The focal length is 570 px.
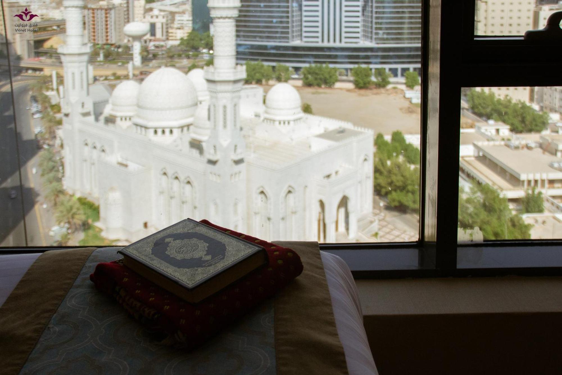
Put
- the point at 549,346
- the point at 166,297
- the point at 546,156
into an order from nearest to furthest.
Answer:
1. the point at 166,297
2. the point at 549,346
3. the point at 546,156

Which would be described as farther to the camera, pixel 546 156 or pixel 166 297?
pixel 546 156

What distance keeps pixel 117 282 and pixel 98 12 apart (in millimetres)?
1544

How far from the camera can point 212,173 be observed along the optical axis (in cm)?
237

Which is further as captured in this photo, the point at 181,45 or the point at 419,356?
the point at 181,45

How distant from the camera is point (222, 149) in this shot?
7.66ft

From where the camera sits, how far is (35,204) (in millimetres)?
2285

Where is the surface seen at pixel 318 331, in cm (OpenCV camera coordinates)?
(6, 24, 95)

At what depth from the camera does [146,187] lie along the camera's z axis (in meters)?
2.41

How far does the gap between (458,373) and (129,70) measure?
1633mm

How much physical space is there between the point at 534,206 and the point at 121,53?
1.71 meters

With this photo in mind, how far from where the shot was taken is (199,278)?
94 centimetres

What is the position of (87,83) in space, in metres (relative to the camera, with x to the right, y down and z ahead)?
(-0.77, -0.41, 2.26)

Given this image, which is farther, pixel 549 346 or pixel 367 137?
pixel 367 137

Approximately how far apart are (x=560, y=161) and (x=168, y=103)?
152cm

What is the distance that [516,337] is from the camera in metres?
1.77

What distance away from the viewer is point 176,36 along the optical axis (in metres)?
2.23

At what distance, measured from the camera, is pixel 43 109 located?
7.32 feet

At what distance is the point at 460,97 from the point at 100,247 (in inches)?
47.5

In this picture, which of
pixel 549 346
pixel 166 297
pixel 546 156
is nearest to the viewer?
pixel 166 297

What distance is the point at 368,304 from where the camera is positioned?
1814 mm

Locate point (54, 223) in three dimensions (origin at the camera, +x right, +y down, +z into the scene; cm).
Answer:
(-92, 14, 230)

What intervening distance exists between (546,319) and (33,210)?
1.91 metres
